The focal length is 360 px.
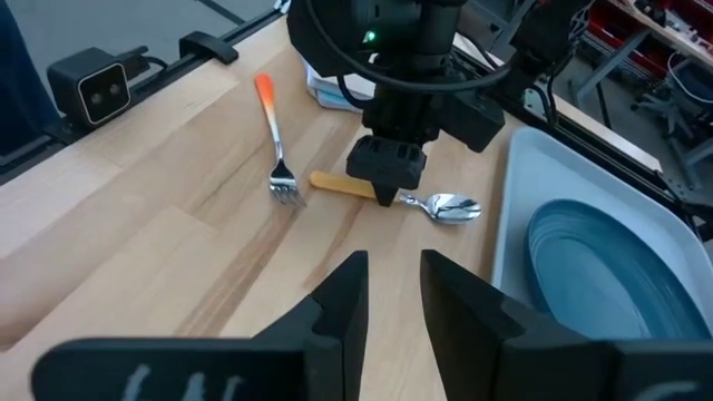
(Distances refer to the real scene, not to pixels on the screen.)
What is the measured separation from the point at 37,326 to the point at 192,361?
24.7cm

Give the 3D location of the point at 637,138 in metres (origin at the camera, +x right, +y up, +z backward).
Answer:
(2.351, 0.544, -3.007)

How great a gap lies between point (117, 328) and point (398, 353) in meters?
0.195

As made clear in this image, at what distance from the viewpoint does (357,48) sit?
234mm

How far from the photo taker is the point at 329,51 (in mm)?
227

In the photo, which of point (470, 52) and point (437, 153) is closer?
point (437, 153)

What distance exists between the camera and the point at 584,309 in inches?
15.44

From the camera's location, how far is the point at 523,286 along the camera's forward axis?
14.72 inches

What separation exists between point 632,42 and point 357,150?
323.4 centimetres

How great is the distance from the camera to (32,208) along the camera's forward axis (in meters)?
0.243

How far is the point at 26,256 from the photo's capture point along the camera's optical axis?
22.6 centimetres

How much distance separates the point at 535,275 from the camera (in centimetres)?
34.5

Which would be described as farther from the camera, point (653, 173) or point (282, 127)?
point (653, 173)

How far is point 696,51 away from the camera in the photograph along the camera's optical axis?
7.641 ft

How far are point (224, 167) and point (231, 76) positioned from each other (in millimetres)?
130

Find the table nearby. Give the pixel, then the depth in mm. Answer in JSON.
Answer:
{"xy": [212, 162], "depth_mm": 320}

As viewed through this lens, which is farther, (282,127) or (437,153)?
(437,153)

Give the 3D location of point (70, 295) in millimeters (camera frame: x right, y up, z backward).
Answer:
(-178, -57, -223)
